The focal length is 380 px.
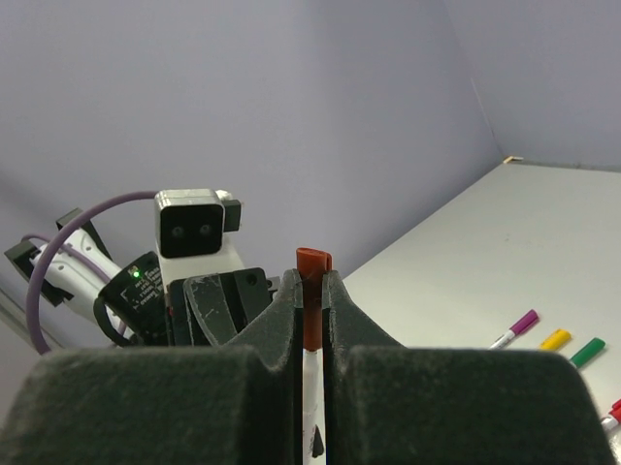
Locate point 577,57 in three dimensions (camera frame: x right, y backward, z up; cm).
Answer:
(43.2, -62.3, 29.9)

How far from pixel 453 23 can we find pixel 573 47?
0.866 feet

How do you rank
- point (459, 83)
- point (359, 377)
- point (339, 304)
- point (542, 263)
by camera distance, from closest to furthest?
point (359, 377) < point (339, 304) < point (542, 263) < point (459, 83)

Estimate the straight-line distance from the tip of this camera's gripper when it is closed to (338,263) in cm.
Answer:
71.3

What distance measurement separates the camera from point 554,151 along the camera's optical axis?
0.775 metres

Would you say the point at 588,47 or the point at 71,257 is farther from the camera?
the point at 588,47

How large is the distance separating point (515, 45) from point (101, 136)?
2.537 feet

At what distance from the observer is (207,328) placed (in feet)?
0.713

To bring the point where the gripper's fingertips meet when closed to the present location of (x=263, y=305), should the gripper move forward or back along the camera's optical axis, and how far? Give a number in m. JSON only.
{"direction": "forward", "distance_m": 0.093}

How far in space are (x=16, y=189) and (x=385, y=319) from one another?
66.8 cm

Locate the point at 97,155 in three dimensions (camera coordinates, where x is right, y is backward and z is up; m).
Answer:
(-0.387, -0.665, 0.145)

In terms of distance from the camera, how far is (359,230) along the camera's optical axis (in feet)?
2.802

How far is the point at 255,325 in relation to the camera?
3.56 inches

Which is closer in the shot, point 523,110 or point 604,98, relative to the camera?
point 604,98

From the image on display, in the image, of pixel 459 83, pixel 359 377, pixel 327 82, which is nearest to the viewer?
pixel 359 377

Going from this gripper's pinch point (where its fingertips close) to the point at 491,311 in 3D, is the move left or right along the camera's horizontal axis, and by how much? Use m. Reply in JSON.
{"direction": "right", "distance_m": 0.249}

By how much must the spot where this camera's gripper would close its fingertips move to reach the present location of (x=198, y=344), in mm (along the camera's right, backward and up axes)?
(-69, -75, -48)

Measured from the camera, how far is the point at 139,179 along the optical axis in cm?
69.5

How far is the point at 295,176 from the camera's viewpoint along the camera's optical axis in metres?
0.782

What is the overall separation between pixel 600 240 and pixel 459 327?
9.31 inches

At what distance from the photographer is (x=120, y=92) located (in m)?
0.651

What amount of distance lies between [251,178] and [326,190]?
6.27 inches

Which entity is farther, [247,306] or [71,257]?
[71,257]

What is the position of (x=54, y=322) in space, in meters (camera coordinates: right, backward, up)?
(-0.494, -0.709, -0.159)

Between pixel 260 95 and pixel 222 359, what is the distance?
750mm

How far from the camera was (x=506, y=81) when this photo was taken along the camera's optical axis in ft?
2.545

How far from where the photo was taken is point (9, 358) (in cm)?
68.7
